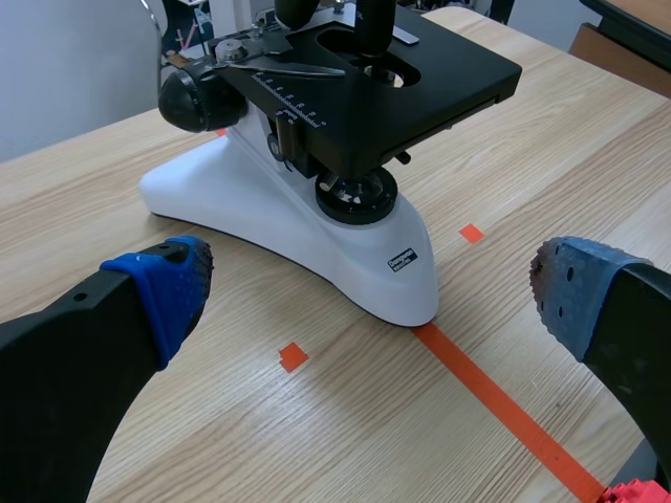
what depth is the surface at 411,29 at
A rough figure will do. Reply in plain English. The distance from the camera to the surface at 411,29 is 27 cm.
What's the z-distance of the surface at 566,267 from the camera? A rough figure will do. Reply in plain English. Along the camera's viewing axis, the surface at 566,267 is 10 cm out.
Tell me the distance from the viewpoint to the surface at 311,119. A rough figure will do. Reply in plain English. The distance between the lens and the surface at 311,119 is 21 cm.
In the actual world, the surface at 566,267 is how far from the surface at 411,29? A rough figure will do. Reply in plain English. Between the surface at 566,267 and the surface at 411,29, the distance is 23 cm.
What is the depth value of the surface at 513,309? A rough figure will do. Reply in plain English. In camera coordinates, the surface at 513,309 has a depth of 36 cm.
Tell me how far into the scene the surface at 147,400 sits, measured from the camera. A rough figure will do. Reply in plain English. From the lens, the surface at 147,400 is about 30 cm away.
